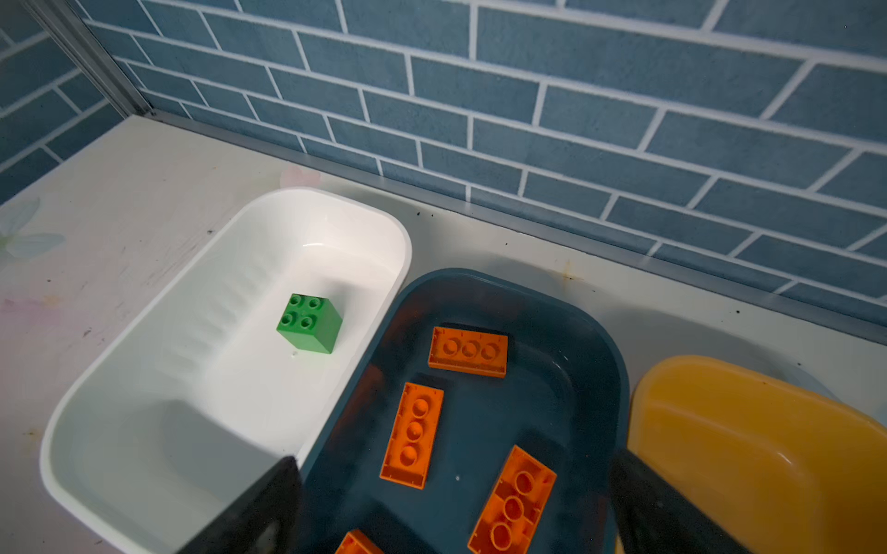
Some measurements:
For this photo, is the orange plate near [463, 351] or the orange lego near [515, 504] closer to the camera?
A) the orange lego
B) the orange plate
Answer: A
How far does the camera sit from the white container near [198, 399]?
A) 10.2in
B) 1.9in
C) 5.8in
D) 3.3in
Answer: A
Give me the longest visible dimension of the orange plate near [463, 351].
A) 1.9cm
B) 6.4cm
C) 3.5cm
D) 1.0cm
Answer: B
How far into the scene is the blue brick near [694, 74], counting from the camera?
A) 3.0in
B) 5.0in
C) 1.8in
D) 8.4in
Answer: D
